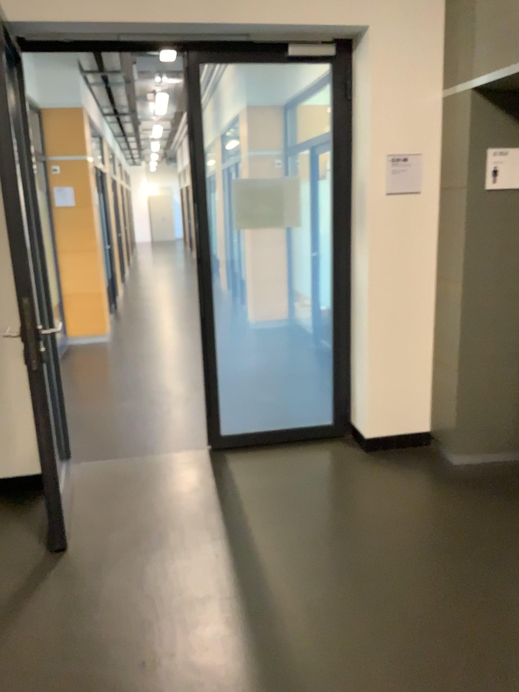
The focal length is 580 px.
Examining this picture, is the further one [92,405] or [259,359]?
[92,405]

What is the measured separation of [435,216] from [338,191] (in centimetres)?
59

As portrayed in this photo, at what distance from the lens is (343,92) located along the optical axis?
3363 millimetres

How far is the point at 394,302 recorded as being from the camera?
11.5 feet

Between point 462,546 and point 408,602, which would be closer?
point 408,602

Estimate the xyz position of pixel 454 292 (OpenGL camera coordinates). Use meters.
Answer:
(1.12, 0.27, -3.33)

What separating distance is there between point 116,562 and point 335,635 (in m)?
1.04

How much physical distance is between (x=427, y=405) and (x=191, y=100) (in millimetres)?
2339

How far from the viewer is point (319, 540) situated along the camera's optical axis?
2744mm

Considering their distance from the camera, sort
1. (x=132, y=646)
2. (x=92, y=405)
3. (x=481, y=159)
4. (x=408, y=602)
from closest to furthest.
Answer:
(x=132, y=646) → (x=408, y=602) → (x=481, y=159) → (x=92, y=405)

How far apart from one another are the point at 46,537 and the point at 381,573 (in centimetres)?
154

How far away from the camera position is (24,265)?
2490 mm

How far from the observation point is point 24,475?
335cm

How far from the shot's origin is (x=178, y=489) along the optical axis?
329cm

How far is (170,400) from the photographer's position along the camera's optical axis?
4711 millimetres

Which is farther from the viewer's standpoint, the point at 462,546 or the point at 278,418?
the point at 278,418

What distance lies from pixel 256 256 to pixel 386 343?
95 cm

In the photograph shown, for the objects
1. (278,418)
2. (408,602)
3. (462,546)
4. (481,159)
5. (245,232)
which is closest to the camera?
(408,602)

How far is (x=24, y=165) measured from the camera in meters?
2.39

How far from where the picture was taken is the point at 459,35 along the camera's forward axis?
3062mm

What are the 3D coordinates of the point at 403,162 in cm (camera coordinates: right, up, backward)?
(82, 100, -331)

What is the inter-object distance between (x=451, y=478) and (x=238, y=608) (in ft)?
5.08

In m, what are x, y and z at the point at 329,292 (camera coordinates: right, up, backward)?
(0.45, 0.30, -3.71)
